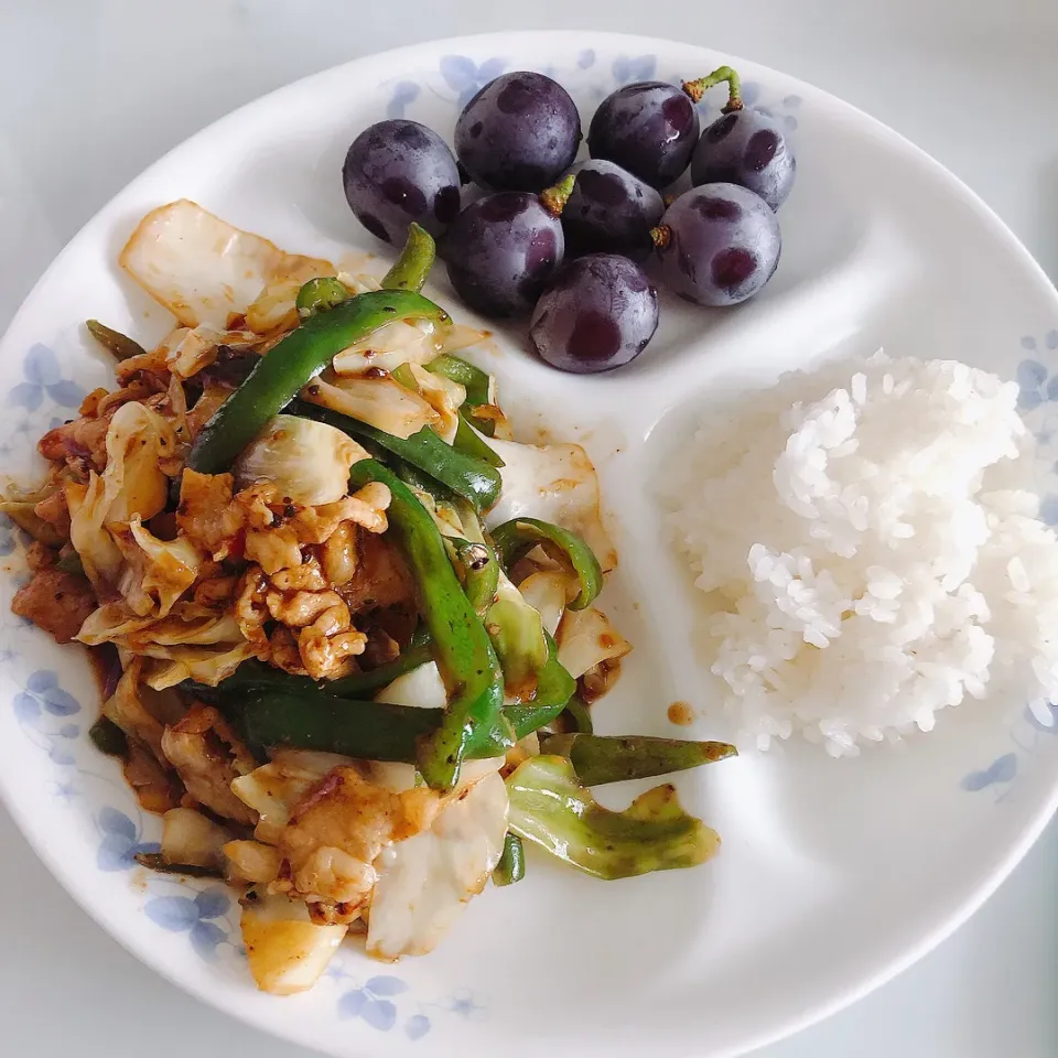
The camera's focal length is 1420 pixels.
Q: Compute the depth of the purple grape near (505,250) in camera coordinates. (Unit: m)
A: 0.293 m
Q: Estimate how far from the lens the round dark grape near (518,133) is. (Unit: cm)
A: 29.7 cm
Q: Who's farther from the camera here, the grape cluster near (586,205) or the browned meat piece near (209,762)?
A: the grape cluster
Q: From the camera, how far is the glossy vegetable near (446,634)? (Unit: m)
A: 0.247 m
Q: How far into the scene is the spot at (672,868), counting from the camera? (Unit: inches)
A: 11.0 in
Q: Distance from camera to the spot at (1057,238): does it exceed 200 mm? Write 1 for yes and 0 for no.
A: 1
